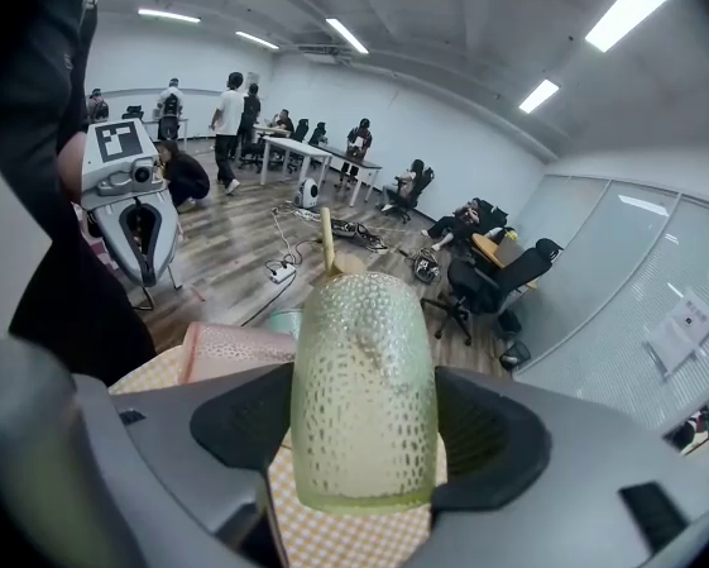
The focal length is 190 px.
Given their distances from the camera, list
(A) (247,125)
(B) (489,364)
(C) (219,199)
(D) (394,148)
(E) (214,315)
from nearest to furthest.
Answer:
(E) (214,315) < (B) (489,364) < (C) (219,199) < (A) (247,125) < (D) (394,148)

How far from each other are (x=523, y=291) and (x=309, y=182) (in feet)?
10.858

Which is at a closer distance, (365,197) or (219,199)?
(219,199)

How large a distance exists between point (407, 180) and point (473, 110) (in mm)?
2197

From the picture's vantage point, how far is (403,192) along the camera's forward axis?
11.103 ft

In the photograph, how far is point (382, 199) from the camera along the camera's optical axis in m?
3.637

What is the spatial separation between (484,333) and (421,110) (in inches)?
174.68

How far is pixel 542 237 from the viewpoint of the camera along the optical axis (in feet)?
6.967

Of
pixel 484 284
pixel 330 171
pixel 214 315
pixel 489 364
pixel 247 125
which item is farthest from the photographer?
pixel 330 171

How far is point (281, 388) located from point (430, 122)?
15.989 ft

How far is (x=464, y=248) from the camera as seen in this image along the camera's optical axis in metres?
3.298

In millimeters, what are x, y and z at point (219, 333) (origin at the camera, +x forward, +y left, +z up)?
(137, 110, -41)

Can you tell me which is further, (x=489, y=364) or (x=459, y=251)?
(x=459, y=251)

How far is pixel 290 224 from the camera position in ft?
7.161

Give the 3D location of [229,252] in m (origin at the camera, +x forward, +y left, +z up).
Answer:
(1.544, 1.124, 0.273)

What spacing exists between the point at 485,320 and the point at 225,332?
272.6 cm

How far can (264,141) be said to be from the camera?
306.3 centimetres

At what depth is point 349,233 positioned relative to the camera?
7.548 ft

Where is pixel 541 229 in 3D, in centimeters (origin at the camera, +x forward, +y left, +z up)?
(221.8, -302.1, 85.8)

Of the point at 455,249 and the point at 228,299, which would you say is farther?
the point at 455,249

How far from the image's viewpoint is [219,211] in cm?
190.4

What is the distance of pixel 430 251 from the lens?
2.977 meters

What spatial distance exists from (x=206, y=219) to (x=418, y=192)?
3.487 meters
